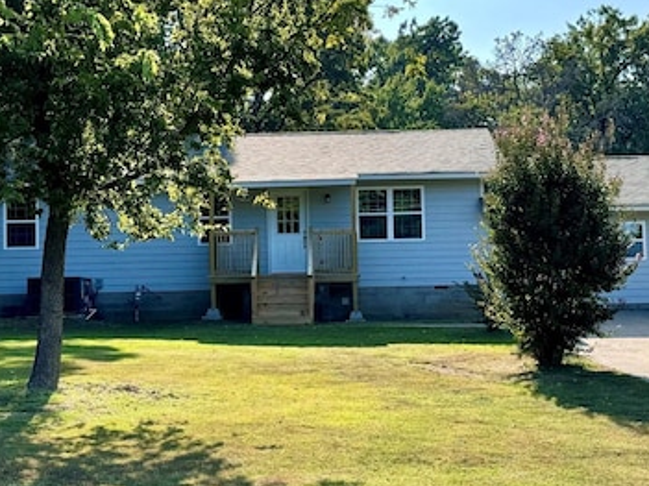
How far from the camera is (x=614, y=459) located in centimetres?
680

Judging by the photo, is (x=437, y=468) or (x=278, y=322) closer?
(x=437, y=468)

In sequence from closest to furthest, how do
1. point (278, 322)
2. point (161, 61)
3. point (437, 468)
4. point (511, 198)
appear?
point (437, 468)
point (161, 61)
point (511, 198)
point (278, 322)

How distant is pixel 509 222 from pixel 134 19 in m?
5.79

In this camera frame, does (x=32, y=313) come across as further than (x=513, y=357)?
Yes

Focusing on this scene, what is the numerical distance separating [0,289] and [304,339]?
8.91m

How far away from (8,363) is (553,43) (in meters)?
41.2

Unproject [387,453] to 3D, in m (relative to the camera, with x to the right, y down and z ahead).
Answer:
(0.51, 1.69, 6.98)

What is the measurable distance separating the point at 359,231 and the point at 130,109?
12.6 m

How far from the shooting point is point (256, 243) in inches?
780

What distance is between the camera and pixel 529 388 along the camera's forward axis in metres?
10.1

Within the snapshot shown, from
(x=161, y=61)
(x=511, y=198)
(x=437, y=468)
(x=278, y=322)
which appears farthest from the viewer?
(x=278, y=322)

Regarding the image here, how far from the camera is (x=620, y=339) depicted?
16.0 meters

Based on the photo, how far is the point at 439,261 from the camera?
20.4m

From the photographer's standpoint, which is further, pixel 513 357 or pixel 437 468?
pixel 513 357

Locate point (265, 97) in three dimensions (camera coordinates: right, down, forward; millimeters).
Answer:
(-664, -1647, 9817)

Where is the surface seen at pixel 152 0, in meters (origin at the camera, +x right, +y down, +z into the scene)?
(-1.63, -2.30, 8.29)

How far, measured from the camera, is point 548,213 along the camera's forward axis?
11.0 metres

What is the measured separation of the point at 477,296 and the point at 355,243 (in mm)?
3479

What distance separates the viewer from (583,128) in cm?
4611

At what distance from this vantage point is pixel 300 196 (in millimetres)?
20761

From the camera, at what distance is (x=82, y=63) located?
772cm

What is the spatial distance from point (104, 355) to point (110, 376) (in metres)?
2.31
